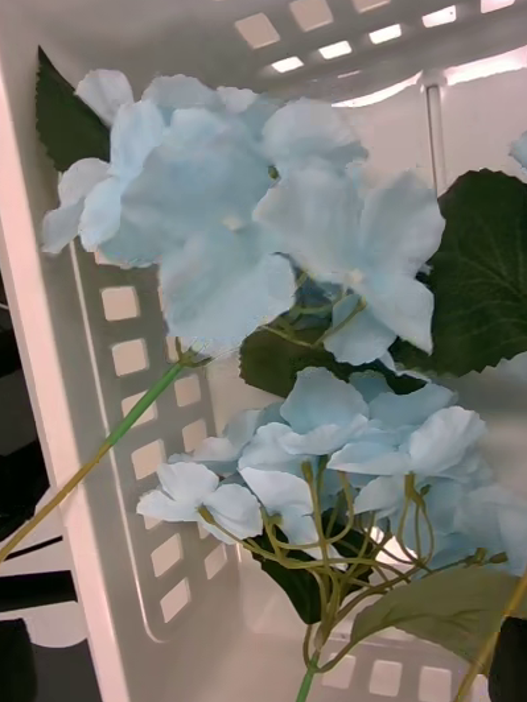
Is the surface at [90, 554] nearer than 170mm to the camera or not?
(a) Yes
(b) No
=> (b) No
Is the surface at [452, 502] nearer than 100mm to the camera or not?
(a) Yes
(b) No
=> (b) No
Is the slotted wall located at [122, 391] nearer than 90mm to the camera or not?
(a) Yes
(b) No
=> (b) No
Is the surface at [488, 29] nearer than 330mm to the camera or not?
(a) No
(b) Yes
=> (b) Yes
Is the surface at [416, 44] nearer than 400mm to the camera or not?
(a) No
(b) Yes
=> (b) Yes
